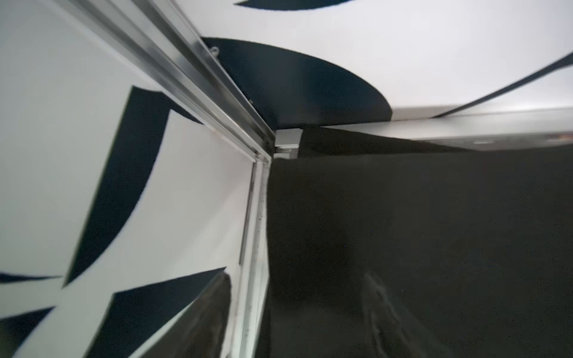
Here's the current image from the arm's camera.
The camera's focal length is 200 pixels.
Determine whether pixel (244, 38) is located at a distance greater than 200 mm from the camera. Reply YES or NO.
NO.
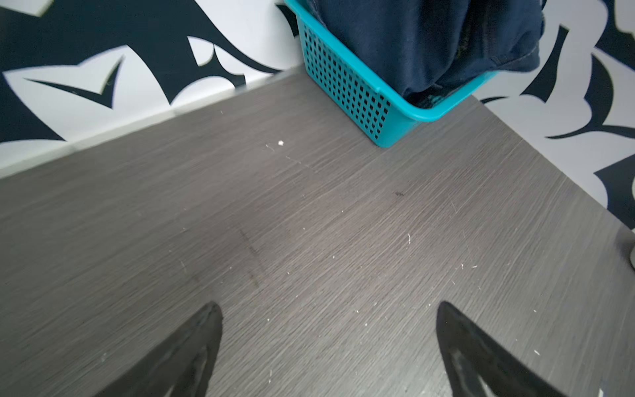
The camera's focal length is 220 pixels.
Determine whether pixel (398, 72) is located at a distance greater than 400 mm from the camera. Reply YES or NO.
NO.
